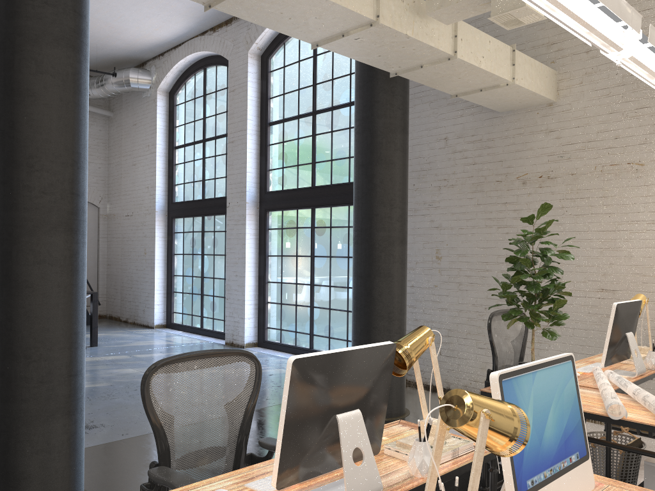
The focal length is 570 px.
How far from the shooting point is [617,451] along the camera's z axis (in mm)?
3310

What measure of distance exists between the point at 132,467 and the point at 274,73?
22.1 feet

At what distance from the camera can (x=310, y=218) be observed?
843cm

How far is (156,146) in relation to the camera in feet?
36.8

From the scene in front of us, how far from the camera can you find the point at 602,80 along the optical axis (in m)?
5.15

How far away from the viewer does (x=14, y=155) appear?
3091 mm

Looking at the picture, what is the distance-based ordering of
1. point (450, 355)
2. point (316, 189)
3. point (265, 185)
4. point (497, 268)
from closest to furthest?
point (497, 268)
point (450, 355)
point (316, 189)
point (265, 185)

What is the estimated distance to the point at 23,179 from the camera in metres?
3.10

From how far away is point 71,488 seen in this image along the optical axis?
3.27m

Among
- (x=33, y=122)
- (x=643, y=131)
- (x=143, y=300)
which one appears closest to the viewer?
(x=33, y=122)

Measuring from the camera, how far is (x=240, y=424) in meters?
2.58

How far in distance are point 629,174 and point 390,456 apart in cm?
395

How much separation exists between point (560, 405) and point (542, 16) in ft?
8.41

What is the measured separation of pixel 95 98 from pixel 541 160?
979cm

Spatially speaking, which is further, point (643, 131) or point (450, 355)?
point (450, 355)

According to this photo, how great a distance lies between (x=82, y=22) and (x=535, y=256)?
294 cm

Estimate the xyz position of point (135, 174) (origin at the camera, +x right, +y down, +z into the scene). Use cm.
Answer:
(-403, -166, 1188)

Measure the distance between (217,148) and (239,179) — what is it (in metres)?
1.38

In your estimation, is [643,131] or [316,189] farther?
[316,189]

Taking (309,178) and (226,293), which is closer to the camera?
(309,178)

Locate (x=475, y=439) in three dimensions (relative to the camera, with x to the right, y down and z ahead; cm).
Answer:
(32, 40, 123)

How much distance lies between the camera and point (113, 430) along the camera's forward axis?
481 cm

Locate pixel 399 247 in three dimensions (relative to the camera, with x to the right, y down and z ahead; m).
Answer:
(0.67, -0.06, 5.30)
